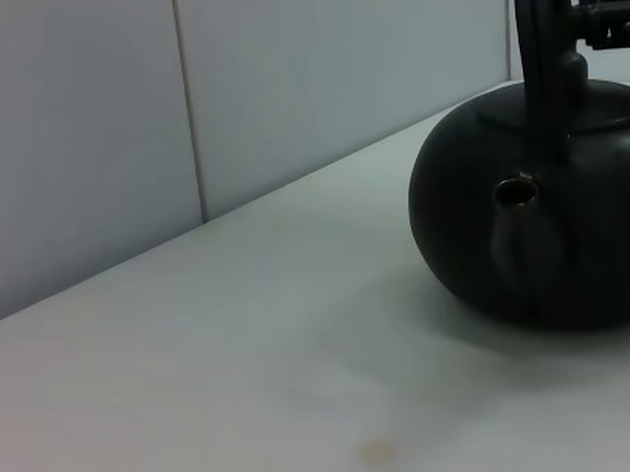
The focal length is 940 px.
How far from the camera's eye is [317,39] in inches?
24.62

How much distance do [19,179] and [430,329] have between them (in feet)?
0.708

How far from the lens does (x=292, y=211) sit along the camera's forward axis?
577 mm

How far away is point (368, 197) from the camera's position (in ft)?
1.917

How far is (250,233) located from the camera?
0.546 meters

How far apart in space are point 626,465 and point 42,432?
21.1 centimetres

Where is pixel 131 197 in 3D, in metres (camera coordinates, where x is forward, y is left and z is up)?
(0.528, 0.102, 0.021)

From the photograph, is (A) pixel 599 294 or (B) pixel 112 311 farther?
(B) pixel 112 311

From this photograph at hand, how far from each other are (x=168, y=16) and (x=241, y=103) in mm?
79

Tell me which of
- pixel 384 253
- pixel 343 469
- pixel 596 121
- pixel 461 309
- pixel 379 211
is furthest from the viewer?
pixel 379 211

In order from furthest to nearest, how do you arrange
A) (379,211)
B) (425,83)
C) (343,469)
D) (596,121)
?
(425,83) → (379,211) → (596,121) → (343,469)

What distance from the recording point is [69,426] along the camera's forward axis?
1.207 feet

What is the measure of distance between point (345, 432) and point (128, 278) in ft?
0.651

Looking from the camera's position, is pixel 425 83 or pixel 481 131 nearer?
pixel 481 131

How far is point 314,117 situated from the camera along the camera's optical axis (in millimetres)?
638

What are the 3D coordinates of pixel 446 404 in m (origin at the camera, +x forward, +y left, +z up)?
(0.353, -0.049, -0.063)

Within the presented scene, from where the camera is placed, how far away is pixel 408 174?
624 mm

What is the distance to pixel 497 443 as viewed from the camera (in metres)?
0.327

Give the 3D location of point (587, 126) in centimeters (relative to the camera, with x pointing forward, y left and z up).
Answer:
(36.5, -10.6, 4.3)

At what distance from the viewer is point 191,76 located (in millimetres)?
545

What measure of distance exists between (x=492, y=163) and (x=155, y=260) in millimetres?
221

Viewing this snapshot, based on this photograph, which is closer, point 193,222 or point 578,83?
point 578,83

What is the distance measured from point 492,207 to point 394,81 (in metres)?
0.349
